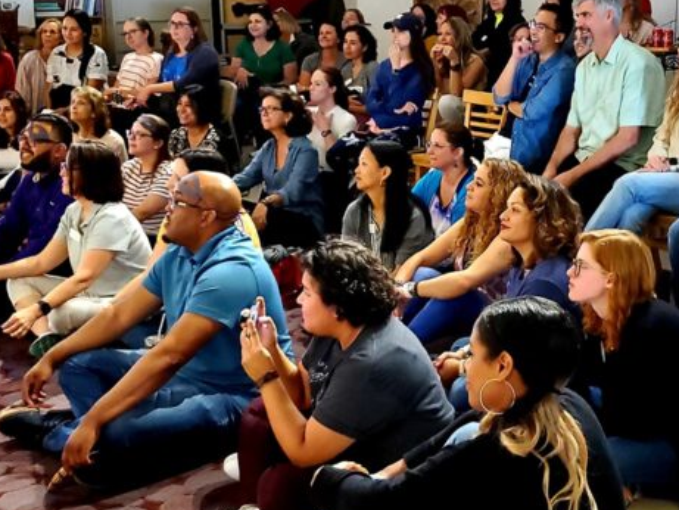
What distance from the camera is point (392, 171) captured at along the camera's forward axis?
194 inches

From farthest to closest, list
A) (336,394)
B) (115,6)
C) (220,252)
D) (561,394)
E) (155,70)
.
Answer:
(115,6)
(155,70)
(220,252)
(336,394)
(561,394)

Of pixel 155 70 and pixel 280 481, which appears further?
pixel 155 70

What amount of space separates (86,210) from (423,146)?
300 centimetres

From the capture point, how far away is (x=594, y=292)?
305 cm

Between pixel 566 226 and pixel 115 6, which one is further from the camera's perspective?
pixel 115 6

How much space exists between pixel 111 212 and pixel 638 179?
2.17 meters

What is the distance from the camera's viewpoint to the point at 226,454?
3.90m

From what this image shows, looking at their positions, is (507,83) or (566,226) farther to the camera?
(507,83)

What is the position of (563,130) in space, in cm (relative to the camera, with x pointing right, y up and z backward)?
(110, 61, -567)

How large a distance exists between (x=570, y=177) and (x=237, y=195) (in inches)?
86.0

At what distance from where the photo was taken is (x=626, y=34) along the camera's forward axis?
6.98 m

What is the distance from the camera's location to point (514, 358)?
203 cm

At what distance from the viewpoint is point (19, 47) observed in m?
10.5

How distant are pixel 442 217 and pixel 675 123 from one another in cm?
110

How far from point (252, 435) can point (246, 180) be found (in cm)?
336

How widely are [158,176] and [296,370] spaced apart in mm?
3137

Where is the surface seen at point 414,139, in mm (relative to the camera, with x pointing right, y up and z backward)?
(463, 713, -7200)

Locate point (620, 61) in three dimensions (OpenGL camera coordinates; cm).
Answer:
(129, 90, -528)

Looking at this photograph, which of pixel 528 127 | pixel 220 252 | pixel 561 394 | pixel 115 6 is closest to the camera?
pixel 561 394

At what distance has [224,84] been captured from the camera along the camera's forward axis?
323 inches

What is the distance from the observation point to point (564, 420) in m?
1.98

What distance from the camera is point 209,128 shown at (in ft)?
22.2
